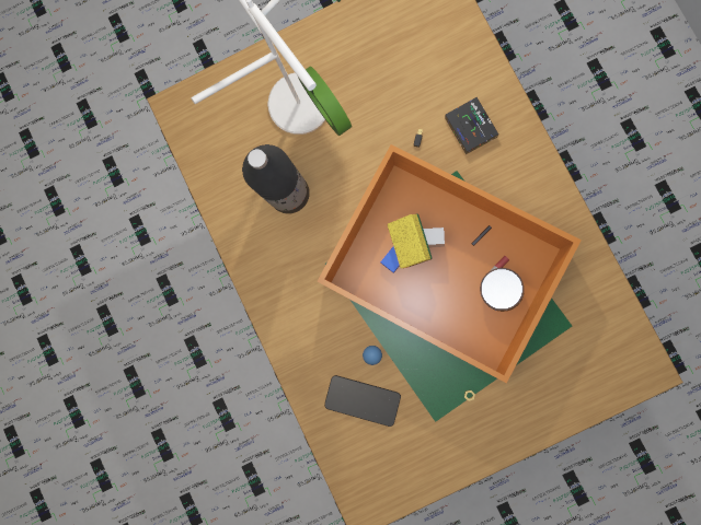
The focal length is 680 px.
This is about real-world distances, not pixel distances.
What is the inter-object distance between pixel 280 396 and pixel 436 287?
38.96 inches

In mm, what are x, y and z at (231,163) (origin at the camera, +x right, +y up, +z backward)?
(-254, 212, -1465)

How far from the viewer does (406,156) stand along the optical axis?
1.312m

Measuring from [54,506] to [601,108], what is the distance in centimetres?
221.2

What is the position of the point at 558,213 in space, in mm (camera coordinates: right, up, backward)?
(424, 100, -1398)

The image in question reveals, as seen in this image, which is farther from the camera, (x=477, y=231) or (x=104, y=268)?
(x=104, y=268)

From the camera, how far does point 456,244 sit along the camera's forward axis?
1.407 meters

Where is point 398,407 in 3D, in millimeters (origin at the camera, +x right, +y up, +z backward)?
(96, -293, -1384)

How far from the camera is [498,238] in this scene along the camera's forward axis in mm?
1400

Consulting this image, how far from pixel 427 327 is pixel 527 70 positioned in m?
1.220

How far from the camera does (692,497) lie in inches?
82.28

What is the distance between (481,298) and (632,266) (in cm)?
99.6

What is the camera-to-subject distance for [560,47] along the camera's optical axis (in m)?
2.246

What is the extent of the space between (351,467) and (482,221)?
1.867ft

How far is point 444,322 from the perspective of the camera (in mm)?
1395

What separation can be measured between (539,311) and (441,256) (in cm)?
23.7

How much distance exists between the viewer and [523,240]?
4.581ft

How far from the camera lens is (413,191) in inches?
56.04

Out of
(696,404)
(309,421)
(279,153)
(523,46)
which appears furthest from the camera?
(523,46)

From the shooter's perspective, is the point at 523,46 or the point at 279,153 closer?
the point at 279,153

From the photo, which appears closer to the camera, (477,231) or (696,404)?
(477,231)

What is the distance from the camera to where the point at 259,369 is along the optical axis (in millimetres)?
2234

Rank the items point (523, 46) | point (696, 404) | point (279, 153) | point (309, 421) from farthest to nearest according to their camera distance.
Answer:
point (523, 46) > point (696, 404) > point (309, 421) > point (279, 153)
